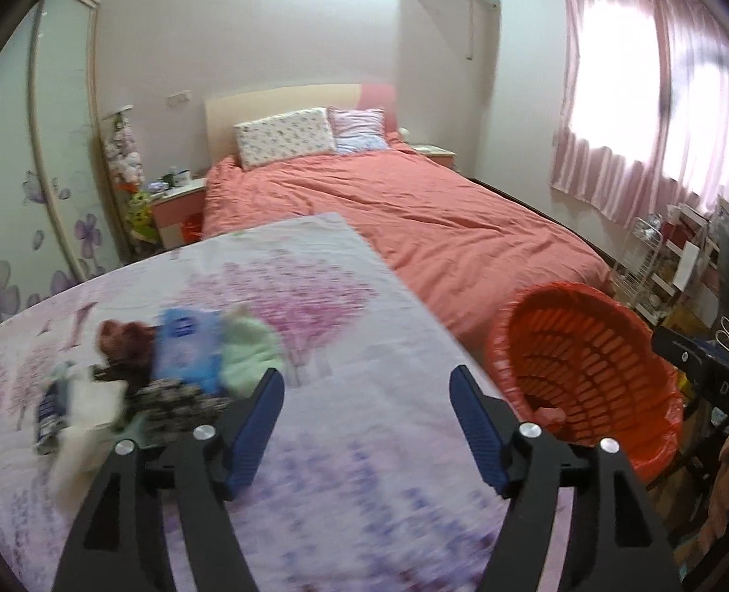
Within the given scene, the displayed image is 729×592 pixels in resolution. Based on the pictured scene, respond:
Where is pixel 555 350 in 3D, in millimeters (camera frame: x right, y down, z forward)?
(291, 81, 381)

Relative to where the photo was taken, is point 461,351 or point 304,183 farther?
point 304,183

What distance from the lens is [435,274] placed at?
0.76 metres

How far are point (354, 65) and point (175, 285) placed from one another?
235.3cm

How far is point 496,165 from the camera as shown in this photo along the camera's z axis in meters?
2.65

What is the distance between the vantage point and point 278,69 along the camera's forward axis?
1.63 metres

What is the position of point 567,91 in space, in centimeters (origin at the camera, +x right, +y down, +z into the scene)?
(161.8, -165.5, 152.0)

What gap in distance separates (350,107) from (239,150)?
2.981 feet

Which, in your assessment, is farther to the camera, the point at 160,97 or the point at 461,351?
the point at 160,97

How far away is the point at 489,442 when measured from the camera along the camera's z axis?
0.245ft

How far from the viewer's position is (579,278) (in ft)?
2.70

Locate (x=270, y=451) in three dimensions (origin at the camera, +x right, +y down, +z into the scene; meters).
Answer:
(-0.063, 0.104, 0.173)

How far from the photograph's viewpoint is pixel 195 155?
5.718 ft

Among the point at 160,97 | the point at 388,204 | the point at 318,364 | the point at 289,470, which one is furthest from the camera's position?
the point at 160,97

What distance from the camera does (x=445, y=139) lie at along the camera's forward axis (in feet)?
8.40

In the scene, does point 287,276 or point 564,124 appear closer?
point 287,276

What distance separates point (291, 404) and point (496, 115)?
126.43 inches

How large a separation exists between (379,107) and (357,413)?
243.5 centimetres

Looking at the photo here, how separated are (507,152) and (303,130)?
77.68 inches

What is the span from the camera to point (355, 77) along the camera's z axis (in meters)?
1.89

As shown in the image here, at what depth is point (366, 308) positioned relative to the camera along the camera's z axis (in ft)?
0.95

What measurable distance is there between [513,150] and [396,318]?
2.92 metres

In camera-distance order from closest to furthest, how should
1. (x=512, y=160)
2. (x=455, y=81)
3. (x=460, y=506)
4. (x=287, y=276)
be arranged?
(x=460, y=506) → (x=287, y=276) → (x=455, y=81) → (x=512, y=160)
